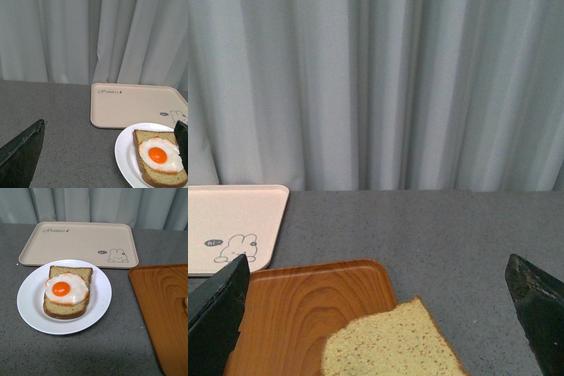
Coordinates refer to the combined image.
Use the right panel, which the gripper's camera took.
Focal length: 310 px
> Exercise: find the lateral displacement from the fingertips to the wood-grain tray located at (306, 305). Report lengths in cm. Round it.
Best guess: 6 cm left.
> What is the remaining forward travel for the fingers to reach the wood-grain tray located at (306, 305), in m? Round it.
About 0.22 m, forward only.
